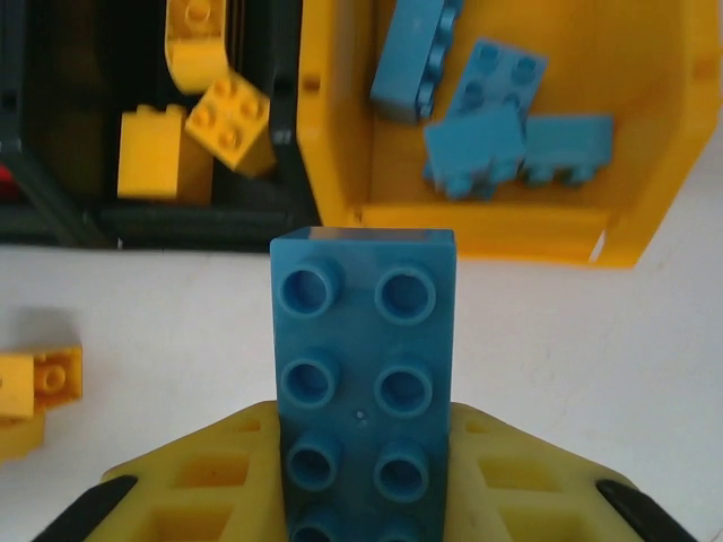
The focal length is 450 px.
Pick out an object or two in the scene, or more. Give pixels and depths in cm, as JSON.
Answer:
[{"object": "oblong blue brick", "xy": [362, 340], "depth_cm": 7.3}, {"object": "yellow bin", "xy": [340, 169], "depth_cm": 15.9}]

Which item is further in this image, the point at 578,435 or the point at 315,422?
the point at 578,435

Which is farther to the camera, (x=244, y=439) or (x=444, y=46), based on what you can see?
(x=444, y=46)

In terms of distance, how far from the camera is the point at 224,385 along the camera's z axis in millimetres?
236

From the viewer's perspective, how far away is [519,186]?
0.629 ft

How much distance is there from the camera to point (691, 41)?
0.404 feet

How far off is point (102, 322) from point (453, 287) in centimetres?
24.5

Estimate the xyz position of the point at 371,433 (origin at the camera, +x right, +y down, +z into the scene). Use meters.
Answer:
(0.002, 0.028, 0.076)

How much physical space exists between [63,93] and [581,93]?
0.224m

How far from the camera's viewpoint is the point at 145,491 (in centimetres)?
6.0

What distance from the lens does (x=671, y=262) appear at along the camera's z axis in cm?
19.2

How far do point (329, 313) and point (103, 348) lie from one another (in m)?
0.231

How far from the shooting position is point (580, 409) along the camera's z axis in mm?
200

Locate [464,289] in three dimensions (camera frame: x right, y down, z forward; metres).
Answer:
(0.050, 0.009, 0.210)

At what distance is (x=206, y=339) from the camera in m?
0.238

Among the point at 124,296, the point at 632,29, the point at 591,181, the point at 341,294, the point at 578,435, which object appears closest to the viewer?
the point at 341,294

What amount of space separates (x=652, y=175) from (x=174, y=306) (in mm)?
225

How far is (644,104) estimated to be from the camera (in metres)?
0.144
